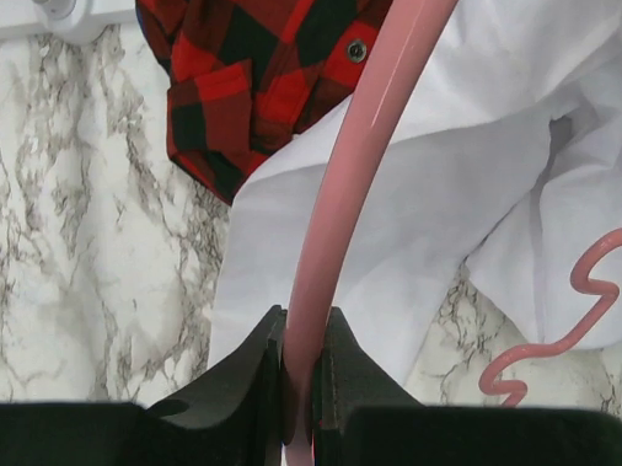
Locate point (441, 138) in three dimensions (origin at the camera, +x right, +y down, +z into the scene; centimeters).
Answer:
(7.5, -5.4, 27.6)

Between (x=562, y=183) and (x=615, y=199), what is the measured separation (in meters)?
0.031

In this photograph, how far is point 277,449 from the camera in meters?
0.097

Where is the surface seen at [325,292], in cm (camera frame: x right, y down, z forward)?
(0.3, 1.2, 9.6)

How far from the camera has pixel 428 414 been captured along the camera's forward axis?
0.104 feet

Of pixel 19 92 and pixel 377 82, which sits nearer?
pixel 377 82

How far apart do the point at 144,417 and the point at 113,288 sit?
42.6cm

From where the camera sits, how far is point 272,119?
1.026 ft

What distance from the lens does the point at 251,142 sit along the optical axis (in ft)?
1.036

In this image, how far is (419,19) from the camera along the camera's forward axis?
0.241ft

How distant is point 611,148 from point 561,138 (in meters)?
0.037

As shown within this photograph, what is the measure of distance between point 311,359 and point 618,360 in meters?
0.305

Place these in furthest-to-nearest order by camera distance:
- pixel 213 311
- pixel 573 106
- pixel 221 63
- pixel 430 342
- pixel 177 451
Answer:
pixel 213 311
pixel 430 342
pixel 221 63
pixel 573 106
pixel 177 451

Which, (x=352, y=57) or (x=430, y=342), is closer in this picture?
(x=352, y=57)

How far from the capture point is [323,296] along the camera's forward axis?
0.097 metres

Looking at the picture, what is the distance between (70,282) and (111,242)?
5.7 centimetres

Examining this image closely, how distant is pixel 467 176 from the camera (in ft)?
0.950

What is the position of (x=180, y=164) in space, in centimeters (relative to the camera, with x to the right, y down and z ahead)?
(-10.1, -5.3, 37.9)

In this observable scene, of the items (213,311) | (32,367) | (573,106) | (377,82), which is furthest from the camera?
(32,367)

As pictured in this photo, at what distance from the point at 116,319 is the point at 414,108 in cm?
32.2

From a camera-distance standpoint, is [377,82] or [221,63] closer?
[377,82]

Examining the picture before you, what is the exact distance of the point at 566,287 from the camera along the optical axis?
26.7 centimetres

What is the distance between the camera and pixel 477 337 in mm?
343
